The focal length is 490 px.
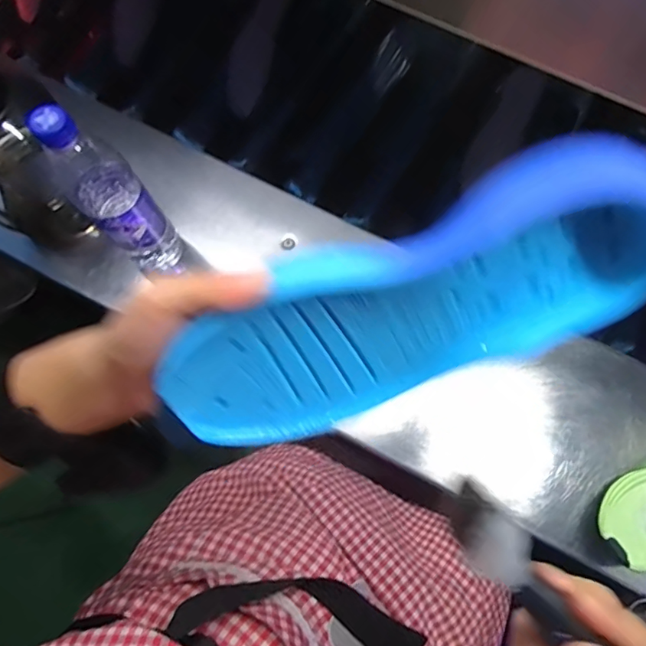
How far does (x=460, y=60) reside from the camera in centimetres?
75.7

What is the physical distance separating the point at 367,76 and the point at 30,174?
487 mm

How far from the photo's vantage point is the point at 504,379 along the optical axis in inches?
21.77

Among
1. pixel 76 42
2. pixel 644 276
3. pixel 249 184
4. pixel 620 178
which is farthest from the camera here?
pixel 76 42

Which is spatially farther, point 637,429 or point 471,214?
point 637,429

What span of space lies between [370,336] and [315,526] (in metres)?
0.31

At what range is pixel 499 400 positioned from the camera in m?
0.55

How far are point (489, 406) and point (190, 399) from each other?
40.6cm

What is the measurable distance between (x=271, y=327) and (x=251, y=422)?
5.8 centimetres

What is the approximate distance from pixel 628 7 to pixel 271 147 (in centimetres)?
47.8

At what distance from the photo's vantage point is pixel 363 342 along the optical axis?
25.0 centimetres

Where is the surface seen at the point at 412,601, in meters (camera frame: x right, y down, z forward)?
(0.090, 0.278, 0.469)

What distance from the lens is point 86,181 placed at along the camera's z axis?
523 millimetres

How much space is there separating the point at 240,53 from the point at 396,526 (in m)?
0.69

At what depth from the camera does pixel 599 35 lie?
21.16 inches

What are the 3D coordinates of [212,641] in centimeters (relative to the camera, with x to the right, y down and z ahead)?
(-7.9, 23.2, 35.6)

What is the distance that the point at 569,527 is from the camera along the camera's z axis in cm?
49.6

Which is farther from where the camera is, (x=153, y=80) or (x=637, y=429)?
(x=153, y=80)

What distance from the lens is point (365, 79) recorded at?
771 mm

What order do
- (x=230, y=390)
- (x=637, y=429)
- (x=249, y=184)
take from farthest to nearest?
(x=249, y=184), (x=637, y=429), (x=230, y=390)

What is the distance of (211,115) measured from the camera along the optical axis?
75.1 centimetres

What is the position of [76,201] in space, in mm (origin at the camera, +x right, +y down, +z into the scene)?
(-252, -124, 540)

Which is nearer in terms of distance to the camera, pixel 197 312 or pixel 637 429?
pixel 197 312
